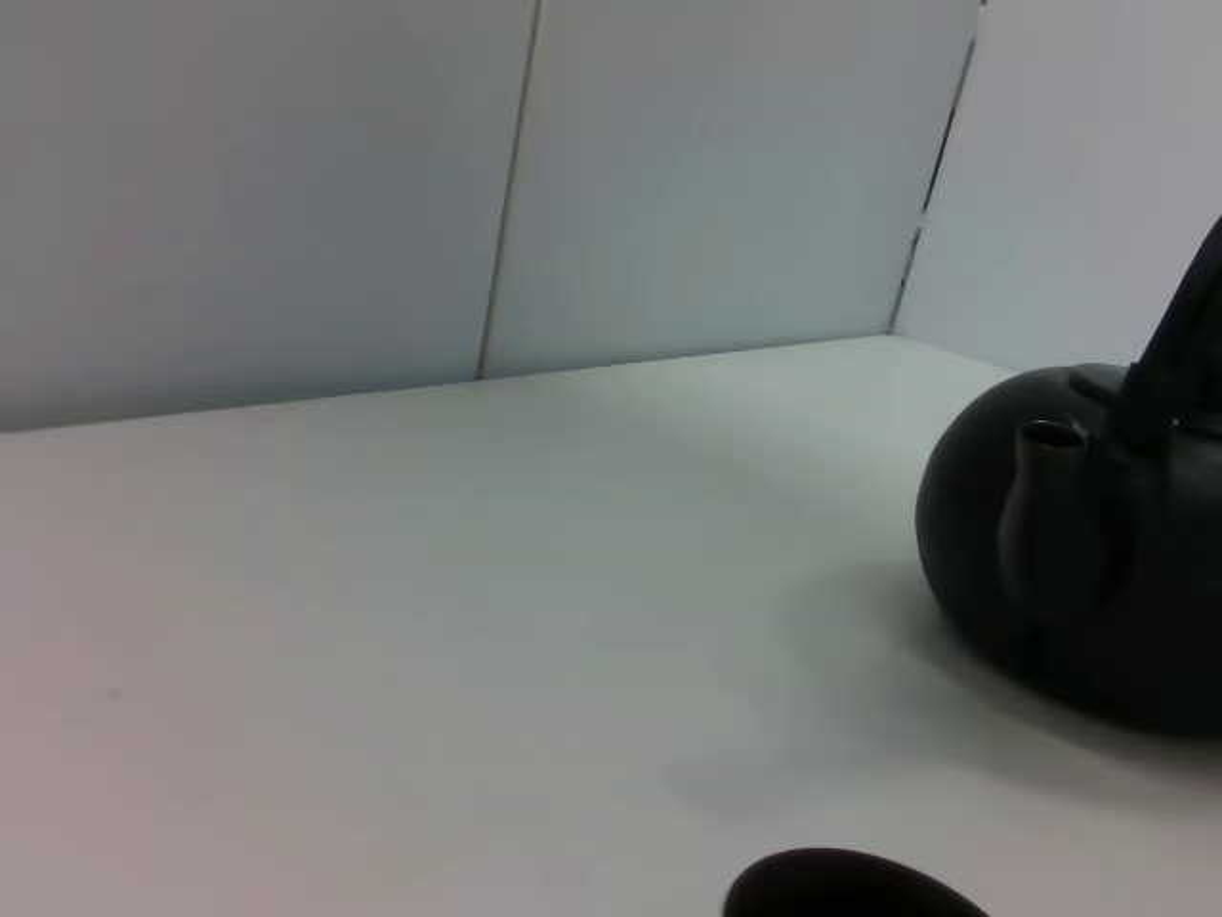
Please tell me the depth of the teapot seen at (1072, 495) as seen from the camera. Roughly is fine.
28 cm

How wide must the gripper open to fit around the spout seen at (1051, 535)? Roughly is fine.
2 cm

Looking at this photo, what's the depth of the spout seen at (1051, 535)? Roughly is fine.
29 cm

